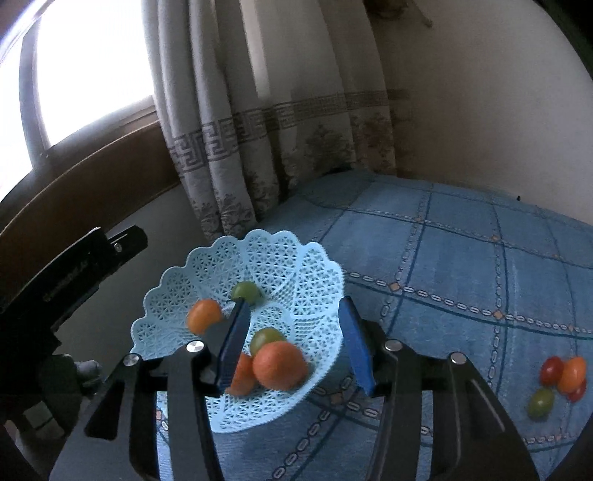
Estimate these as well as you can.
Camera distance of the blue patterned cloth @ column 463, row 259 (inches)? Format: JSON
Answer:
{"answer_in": 9}
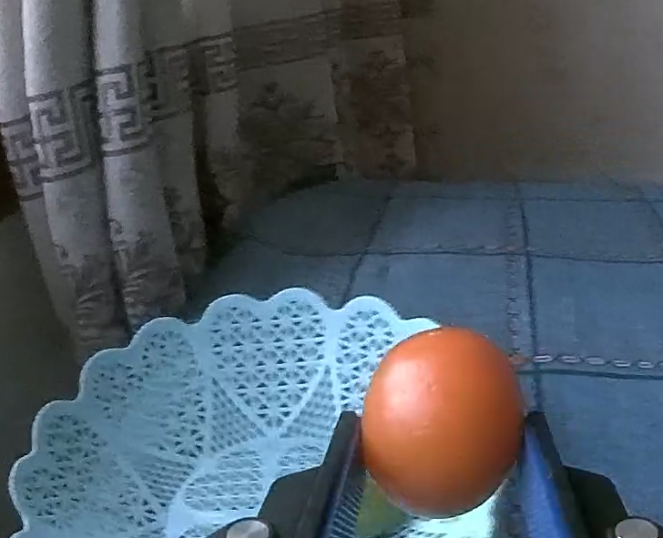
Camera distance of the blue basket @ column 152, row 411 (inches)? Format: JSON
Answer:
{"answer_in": 11}
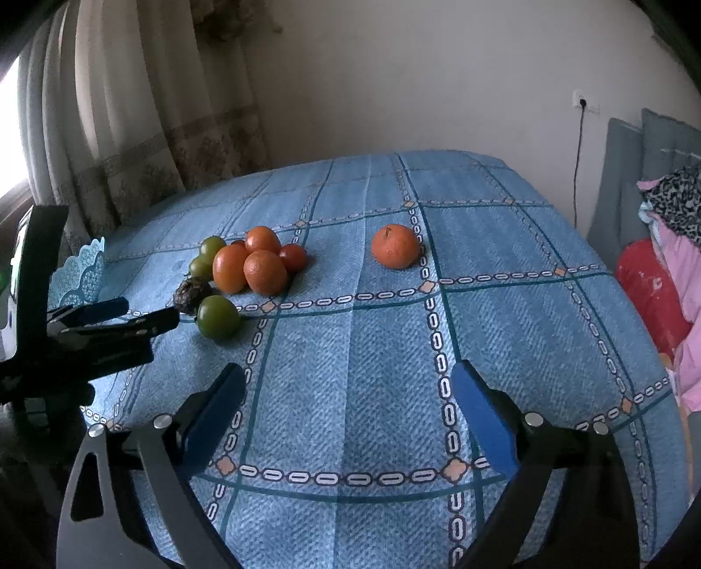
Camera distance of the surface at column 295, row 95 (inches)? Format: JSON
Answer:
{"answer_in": 36}
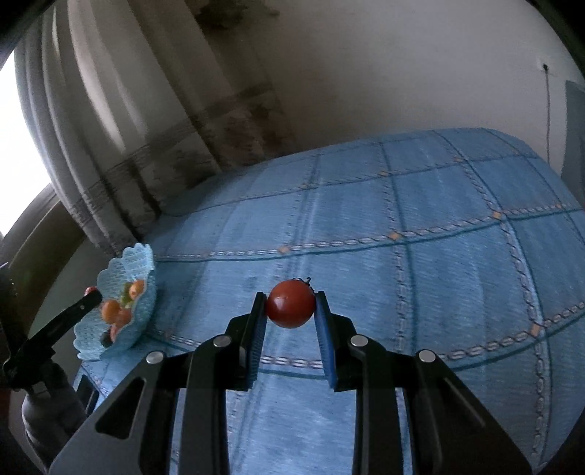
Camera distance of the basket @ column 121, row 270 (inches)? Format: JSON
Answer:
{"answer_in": 13}
